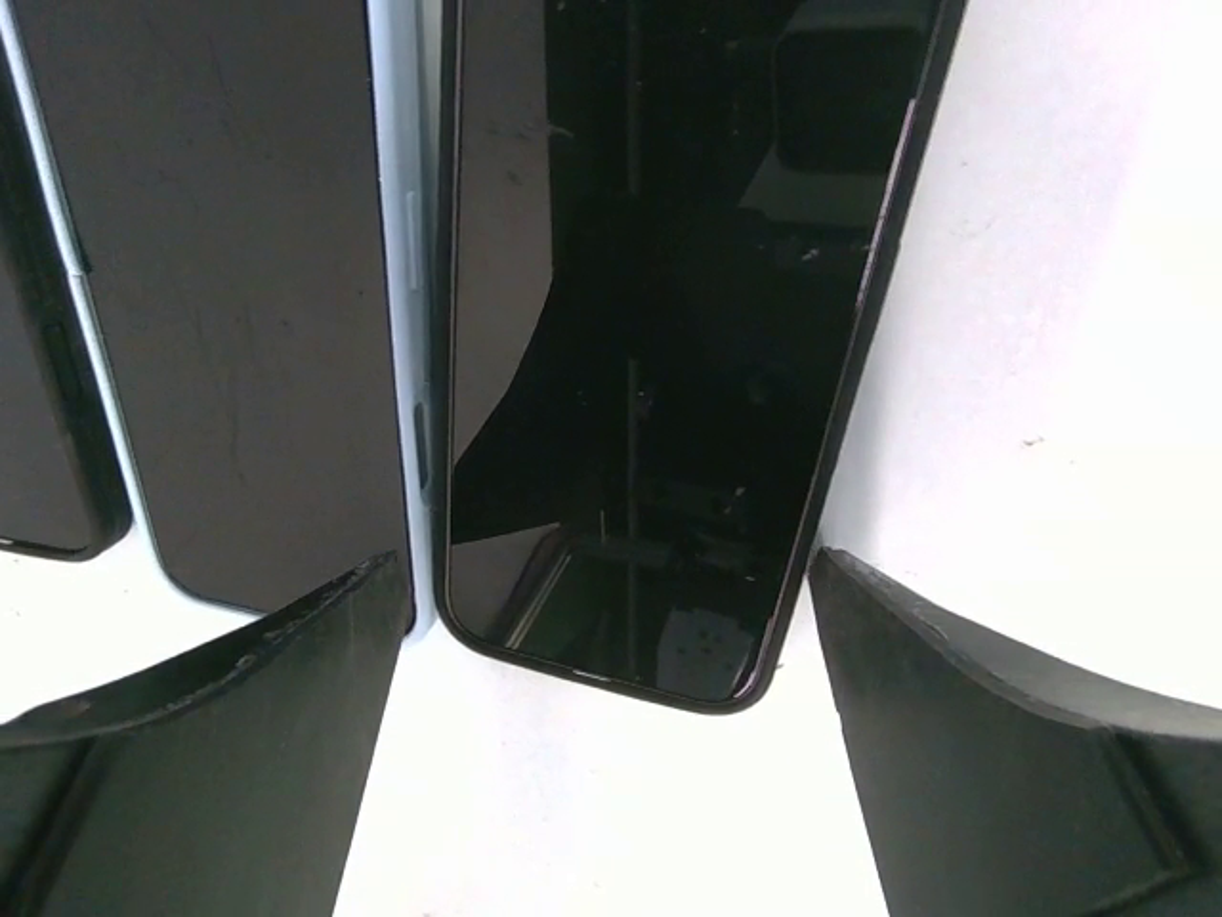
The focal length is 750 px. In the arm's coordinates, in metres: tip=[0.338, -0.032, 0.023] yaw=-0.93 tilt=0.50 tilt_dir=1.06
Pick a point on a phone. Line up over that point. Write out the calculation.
Phone: pixel (680, 176)
Going straight down, the gripper lands at: (610, 548)
Error right in the image ≈ 0.013 m
Error up in the image ≈ 0.070 m
Image right, in the arm's axes = (cos(yaw), sin(yaw)) = (cos(-0.93), sin(-0.93)) = (0.598, -0.802)
Image up, in the arm's axes = (-sin(yaw), cos(yaw)) = (0.802, 0.598)
Move = error right * image right + error up * image up = 0.013 * (0.598, -0.802) + 0.070 * (0.802, 0.598) = (0.064, 0.031) m
Target = tip + move = (0.338, -0.032) + (0.064, 0.031) = (0.402, -0.001) m
Distance to move = sqrt(0.064^2 + 0.031^2) = 0.071 m
Lined up before the move (within 0.02 m)? 0.071 >= 0.02, so no
